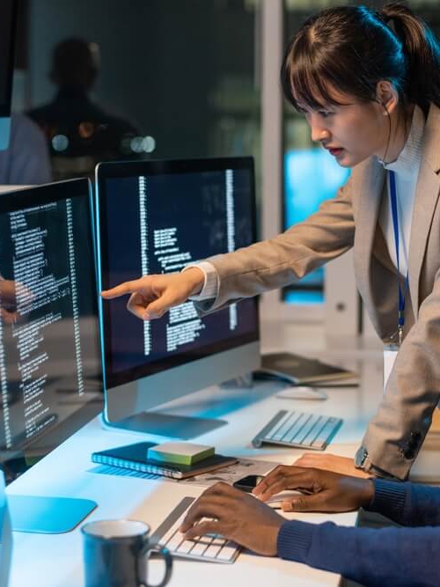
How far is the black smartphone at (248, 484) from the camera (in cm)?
162.6
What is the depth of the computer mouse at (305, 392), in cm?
230.5
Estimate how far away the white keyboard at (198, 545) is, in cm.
136.0
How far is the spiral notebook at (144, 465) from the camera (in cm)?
172.2
